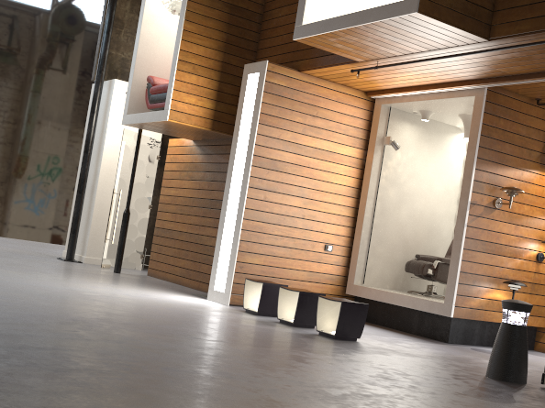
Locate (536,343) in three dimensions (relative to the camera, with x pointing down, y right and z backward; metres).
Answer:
(1.79, 3.38, -10.23)

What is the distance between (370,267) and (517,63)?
12.2 ft

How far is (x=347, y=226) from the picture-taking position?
10926 millimetres

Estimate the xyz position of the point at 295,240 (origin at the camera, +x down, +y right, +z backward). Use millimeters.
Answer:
(475, 304, -10501)

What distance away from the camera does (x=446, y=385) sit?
6.03m

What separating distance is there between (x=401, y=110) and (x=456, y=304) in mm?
3087

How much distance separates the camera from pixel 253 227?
1016 cm

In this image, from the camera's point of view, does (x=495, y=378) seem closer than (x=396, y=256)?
Yes

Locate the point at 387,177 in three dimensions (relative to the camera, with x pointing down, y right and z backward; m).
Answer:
(-0.36, 1.57, -11.02)

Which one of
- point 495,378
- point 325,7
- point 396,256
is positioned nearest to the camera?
point 495,378

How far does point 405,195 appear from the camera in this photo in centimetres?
1121

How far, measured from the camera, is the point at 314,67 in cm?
1013

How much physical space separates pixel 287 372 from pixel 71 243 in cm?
917

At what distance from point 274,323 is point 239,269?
148 cm

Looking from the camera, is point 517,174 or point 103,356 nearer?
point 103,356

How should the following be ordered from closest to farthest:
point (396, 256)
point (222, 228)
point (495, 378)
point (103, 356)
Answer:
point (103, 356) → point (495, 378) → point (222, 228) → point (396, 256)

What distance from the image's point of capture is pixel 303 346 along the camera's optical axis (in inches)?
280

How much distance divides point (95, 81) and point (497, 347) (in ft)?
30.8

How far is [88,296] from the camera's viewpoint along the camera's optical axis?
8.57 metres

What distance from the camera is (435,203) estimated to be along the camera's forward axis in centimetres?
1151

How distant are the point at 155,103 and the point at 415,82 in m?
3.80

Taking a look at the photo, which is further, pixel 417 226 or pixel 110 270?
pixel 110 270

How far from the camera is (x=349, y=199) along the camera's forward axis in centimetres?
1092
